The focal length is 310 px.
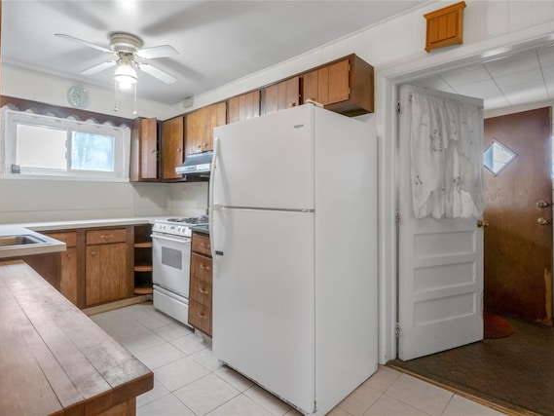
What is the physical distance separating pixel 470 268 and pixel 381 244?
90cm

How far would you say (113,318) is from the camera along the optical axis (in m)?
2.96

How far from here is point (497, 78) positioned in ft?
9.21

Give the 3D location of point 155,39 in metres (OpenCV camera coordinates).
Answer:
(-0.97, -1.34, 2.43)

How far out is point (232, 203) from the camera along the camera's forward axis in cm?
202

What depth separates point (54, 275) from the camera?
1.88 meters

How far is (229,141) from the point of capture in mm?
2046

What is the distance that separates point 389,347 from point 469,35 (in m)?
2.09

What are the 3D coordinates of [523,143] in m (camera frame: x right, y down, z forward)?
(2.44, -0.64, 3.19)

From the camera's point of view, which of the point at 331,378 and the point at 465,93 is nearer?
the point at 331,378

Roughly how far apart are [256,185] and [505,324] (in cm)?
279

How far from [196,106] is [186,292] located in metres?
2.33

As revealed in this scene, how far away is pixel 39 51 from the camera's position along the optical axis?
261cm

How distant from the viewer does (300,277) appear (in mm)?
1645

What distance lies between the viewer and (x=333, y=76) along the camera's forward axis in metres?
2.17

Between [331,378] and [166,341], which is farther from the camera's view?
[166,341]

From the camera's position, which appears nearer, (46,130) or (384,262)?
(384,262)

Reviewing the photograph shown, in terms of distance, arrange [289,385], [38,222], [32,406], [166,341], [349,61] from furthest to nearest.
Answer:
[38,222] → [166,341] → [349,61] → [289,385] → [32,406]

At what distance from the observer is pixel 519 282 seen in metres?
3.19

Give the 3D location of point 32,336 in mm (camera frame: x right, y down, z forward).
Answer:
(-612, 322, 747)

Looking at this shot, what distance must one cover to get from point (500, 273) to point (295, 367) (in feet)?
9.11

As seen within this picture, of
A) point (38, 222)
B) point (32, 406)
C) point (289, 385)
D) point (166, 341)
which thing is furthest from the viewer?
point (38, 222)

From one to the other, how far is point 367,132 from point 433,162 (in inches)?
24.9
